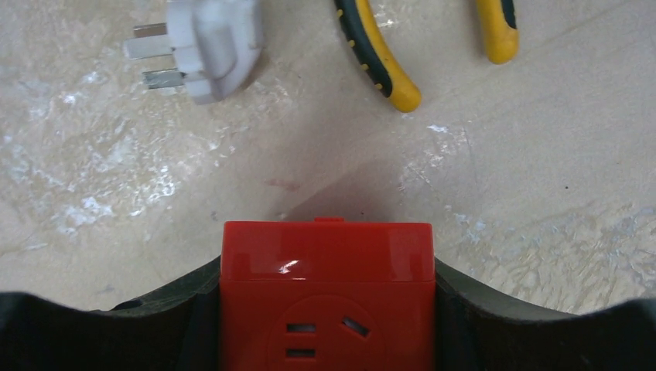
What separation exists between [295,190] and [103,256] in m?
0.101

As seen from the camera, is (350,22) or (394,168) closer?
(350,22)

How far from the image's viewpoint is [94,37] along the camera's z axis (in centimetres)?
13.1

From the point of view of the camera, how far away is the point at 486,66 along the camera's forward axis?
0.454 ft

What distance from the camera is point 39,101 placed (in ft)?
0.454

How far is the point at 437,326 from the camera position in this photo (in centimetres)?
9.3

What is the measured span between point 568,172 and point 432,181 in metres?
0.064

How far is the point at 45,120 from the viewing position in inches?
5.55

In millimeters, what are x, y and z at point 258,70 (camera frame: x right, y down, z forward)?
(-31, -49, 137)

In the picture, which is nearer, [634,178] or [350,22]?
[350,22]

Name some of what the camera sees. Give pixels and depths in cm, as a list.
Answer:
- loose white plug [212, 42]: 10.6 cm
- red socket cube [325, 263]: 9.3 cm

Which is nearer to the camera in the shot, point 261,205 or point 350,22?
point 350,22

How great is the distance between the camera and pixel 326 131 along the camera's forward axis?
145mm

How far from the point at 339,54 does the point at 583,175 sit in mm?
125

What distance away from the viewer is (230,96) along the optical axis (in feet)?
0.459

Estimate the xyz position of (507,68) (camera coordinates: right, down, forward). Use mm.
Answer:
(72, -51, 139)

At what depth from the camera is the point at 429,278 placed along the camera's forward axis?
0.313ft

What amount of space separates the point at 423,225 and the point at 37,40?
0.162 metres
